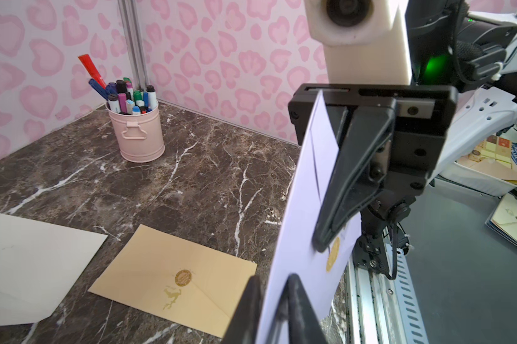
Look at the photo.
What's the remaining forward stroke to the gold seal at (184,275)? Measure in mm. 164 mm
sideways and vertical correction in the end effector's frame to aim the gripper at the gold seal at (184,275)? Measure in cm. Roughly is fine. left by 14 cm, then down by 21 cm
